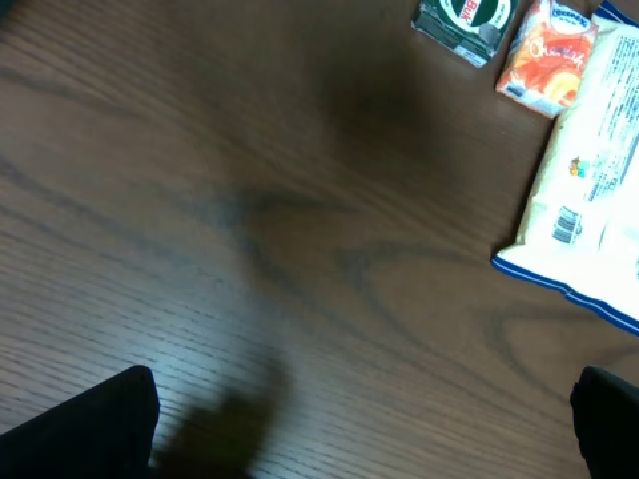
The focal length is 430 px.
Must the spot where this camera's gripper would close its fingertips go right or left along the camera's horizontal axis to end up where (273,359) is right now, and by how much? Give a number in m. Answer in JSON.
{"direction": "left", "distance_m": 0.036}

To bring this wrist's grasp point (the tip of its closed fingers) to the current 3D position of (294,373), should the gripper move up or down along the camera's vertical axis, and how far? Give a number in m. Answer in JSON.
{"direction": "down", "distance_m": 0.051}

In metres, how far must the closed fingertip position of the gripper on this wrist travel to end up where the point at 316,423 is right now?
0.201

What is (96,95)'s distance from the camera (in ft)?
0.884

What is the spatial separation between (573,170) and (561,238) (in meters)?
0.049

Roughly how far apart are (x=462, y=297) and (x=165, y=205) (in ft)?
0.673

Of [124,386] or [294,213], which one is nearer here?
[124,386]

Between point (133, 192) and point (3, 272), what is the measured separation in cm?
8.1

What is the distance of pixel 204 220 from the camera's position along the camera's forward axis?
0.899 ft

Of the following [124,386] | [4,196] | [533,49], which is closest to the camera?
[124,386]

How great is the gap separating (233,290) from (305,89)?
0.139 m

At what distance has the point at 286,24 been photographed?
0.953 feet

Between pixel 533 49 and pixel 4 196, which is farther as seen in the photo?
pixel 533 49

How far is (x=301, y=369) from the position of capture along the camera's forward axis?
277 millimetres

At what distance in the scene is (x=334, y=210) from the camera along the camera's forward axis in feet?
0.942

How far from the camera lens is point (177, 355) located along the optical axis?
267 millimetres

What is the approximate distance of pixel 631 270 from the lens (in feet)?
0.895

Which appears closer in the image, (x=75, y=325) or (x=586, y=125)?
(x=75, y=325)

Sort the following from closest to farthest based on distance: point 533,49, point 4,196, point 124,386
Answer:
point 124,386 → point 4,196 → point 533,49

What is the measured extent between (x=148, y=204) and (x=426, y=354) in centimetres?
20.3

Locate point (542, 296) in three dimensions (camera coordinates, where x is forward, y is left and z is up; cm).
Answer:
(30.9, -16.7, -4.2)

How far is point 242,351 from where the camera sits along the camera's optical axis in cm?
27.2

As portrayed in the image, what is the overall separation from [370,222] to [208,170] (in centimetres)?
10.9

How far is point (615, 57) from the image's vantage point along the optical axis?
0.289 meters

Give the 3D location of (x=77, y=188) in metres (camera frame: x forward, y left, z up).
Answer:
(0.264, 0.140, 0.030)

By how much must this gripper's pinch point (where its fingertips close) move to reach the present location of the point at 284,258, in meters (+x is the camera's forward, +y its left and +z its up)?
(0.185, 0.030, 0.022)

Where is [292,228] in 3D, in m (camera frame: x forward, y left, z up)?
(0.282, 0.017, 0.007)
